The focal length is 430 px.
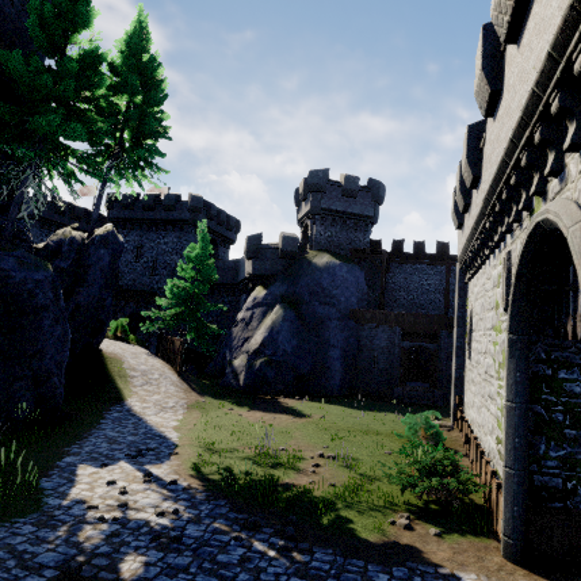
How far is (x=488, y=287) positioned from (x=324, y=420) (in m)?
9.85

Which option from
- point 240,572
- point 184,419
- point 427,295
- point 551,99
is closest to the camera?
point 551,99

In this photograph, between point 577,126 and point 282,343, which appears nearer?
point 577,126

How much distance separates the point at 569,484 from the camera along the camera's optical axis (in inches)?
337

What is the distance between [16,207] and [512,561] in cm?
1987

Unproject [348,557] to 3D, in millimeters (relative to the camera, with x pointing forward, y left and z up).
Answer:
(8698, -1197, -5192)

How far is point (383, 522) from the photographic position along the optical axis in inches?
384

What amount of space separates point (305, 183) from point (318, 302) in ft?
39.7

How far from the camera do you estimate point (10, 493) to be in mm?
11243

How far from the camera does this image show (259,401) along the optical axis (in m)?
25.6

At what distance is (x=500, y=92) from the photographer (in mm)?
9702

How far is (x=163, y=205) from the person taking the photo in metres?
48.4

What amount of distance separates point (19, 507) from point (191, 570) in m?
4.79

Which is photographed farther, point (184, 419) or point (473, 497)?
point (184, 419)

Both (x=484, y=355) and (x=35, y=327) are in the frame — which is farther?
(x=35, y=327)

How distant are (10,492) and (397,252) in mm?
32426

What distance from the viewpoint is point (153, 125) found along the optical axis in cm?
2342

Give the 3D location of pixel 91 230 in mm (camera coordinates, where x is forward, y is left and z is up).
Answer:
(23136, 9850, 3105)

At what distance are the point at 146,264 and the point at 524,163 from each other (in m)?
46.1

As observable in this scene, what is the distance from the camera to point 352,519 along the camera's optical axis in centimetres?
1042

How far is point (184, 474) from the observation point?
13.1 m

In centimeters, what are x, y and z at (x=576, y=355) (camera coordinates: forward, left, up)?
(871, -615, -139)

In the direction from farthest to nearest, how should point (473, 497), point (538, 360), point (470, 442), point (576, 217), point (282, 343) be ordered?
1. point (282, 343)
2. point (470, 442)
3. point (473, 497)
4. point (538, 360)
5. point (576, 217)
